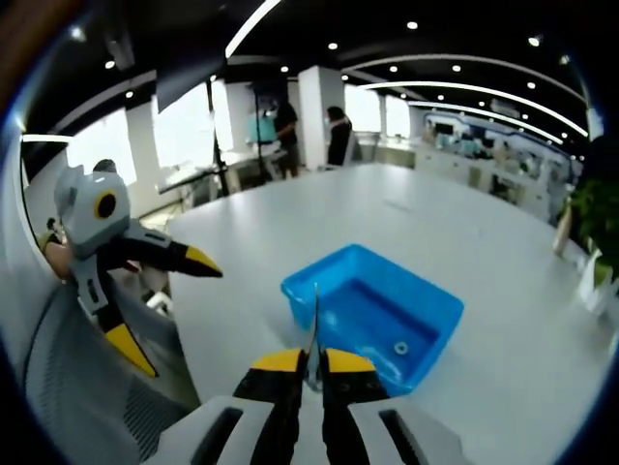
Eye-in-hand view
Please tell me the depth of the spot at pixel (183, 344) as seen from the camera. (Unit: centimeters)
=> 20.1 centimeters.
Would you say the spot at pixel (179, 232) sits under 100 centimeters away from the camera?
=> Yes.
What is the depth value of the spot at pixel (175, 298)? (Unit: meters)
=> 0.269 meters.
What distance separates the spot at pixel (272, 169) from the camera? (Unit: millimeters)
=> 2218 millimeters.
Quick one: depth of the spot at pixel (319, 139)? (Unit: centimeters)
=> 347.9 centimeters.
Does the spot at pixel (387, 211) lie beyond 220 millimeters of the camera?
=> Yes.
